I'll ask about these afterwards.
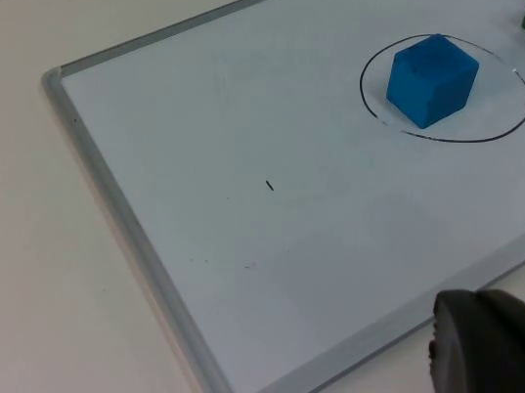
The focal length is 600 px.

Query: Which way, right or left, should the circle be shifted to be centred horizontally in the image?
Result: left
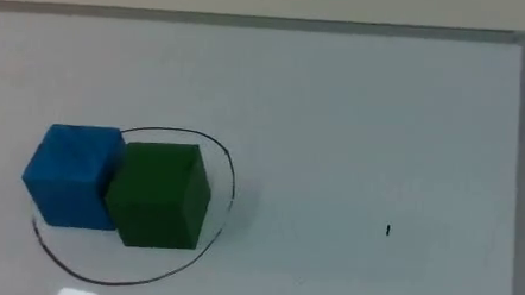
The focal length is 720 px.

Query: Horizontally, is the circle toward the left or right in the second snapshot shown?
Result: left
